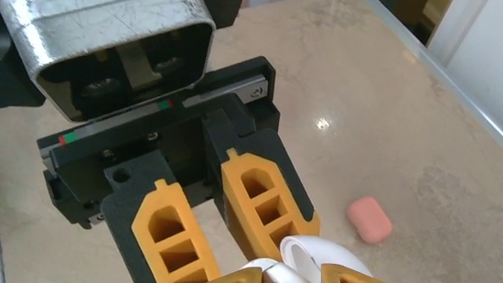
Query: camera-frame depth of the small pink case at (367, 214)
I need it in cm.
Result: 47.2 cm.
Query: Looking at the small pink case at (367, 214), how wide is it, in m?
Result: 0.043 m.
